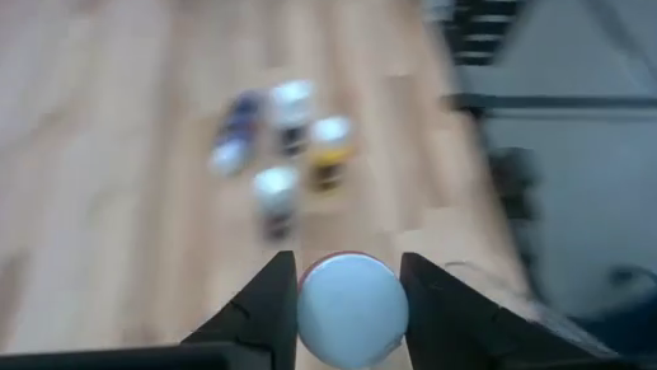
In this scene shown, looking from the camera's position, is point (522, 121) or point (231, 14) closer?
point (231, 14)

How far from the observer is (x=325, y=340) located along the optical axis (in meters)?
0.10

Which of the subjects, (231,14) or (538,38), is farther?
(538,38)

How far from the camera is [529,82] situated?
5.981 feet

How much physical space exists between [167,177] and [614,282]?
145.4 centimetres

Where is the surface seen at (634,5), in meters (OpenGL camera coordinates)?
(1.640, 0.959, -2.232)

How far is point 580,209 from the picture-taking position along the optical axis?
1481 millimetres

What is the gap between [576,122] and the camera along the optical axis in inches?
67.57

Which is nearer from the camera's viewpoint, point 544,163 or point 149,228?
point 149,228

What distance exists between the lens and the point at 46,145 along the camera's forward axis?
466 mm

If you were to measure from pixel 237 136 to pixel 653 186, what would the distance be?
1.75 metres

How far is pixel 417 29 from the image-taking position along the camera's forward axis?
0.64 m

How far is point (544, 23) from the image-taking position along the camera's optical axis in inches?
81.36

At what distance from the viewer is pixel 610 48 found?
2.01 m

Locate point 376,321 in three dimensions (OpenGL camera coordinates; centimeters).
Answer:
(1.2, -3.3, -9.8)

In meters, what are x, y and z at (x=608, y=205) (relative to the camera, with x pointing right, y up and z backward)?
(1.023, -0.075, -1.503)

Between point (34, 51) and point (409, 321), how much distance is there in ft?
2.09

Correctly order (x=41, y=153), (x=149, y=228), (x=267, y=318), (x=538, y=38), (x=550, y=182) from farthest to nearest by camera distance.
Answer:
(x=538, y=38) → (x=550, y=182) → (x=41, y=153) → (x=149, y=228) → (x=267, y=318)

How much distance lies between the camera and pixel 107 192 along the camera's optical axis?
44.3 cm

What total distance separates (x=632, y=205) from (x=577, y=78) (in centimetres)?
66.2

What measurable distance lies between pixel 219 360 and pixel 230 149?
428 mm

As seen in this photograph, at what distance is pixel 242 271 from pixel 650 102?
212.4 centimetres

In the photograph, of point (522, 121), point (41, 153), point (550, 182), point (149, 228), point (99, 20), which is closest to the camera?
point (149, 228)
